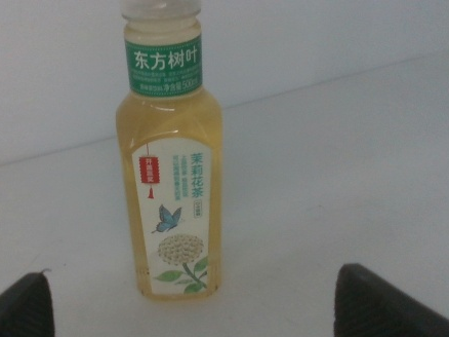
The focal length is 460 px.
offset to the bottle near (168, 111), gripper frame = left 1 centimetre, up 2 centimetres, forward 14 centimetres
